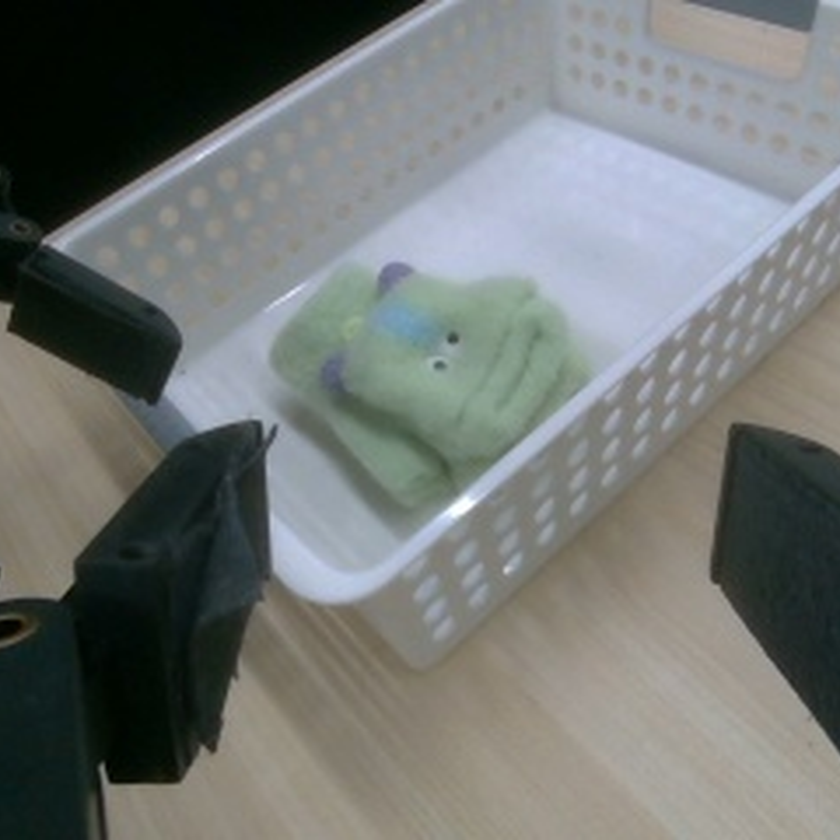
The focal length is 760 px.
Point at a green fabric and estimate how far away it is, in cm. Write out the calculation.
Pixel: (432, 362)
Edges: (340, 436), (516, 276)
Size in the image = sqrt((516 - 340)**2 + (436 - 276)**2) = 238 px
True size ~ 8.6 cm
Depth = focal length * true size / size in the image = 760 * 8.6 / 238 = 27.5 cm
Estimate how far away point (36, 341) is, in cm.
18.7
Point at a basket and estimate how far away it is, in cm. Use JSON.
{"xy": [519, 141], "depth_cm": 40.5}
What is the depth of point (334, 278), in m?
0.31
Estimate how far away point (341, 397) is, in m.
0.28
